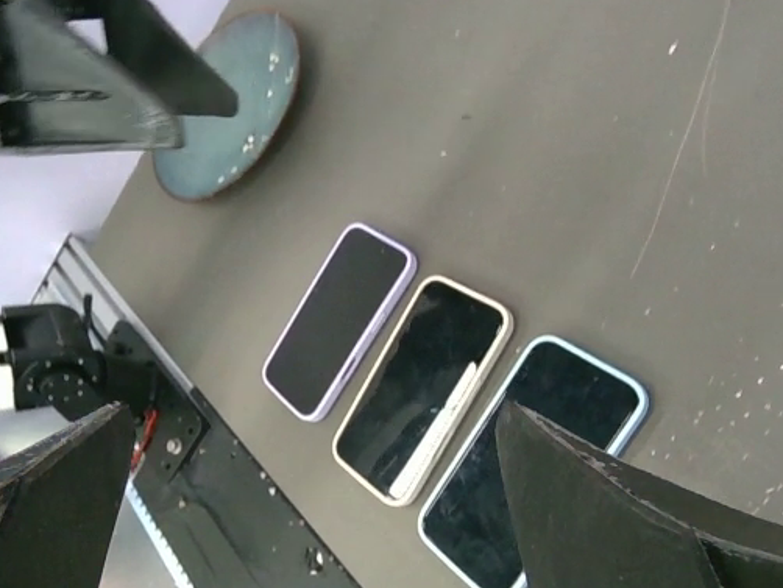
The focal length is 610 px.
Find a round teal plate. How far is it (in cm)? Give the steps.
Position in the image: (253, 52)
Opposite edges: (190, 200), (274, 12)
Apparent size = sqrt((274 - 190)^2 + (200 - 12)^2) = 206 px
True size ≈ 20.5 cm
Depth = focal length * true size / apparent size = 610 * 20.5 / 206 = 60.7 cm
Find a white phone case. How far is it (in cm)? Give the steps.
Position in the image: (440, 434)
Opposite edges: (362, 486), (475, 292)
Apparent size = sqrt((475 - 362)^2 + (486 - 292)^2) = 225 px
True size ≈ 15.3 cm
Depth = focal length * true size / apparent size = 610 * 15.3 / 225 = 41.5 cm
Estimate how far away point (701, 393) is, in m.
0.32
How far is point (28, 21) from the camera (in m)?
0.25
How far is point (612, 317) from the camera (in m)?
0.36
